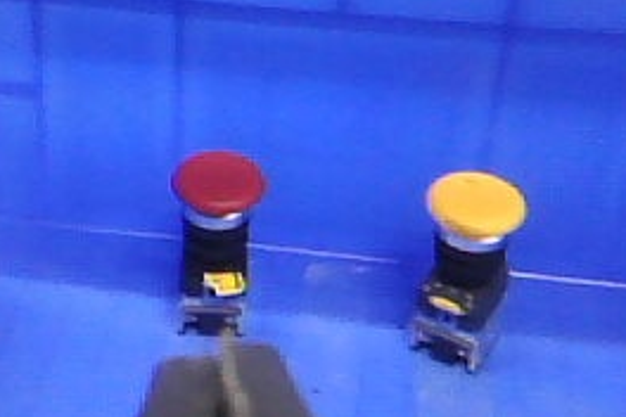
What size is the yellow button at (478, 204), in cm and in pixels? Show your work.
True span ≈ 3.8 cm
Endpoints: (428, 204), (525, 204)
Span in pixels = 525 − 428 = 97 px
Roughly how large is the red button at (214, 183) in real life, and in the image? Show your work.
True span ≈ 3.9 cm
Endpoints: (171, 183), (266, 183)
Span in pixels = 266 − 171 = 95 px
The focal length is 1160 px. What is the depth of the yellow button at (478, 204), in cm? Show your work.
Depth = focal length × true span ÷ span in pixels = 1160 × 3.8 ÷ 97 = 45.4 cm
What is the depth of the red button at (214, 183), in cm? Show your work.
Depth = focal length × true span ÷ span in pixels = 1160 × 3.9 ÷ 95 = 47.6 cm
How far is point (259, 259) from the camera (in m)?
0.541
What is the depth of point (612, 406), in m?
0.468
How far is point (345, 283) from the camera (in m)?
0.528
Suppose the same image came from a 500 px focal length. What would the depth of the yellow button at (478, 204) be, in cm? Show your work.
Depth = focal length × true span ÷ span in pixels = 500 × 3.8 ÷ 97 = 19.6 cm
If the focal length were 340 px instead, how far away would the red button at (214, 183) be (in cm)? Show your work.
Depth = focal length × true span ÷ span in pixels = 340 × 3.9 ÷ 95 = 14.0 cm
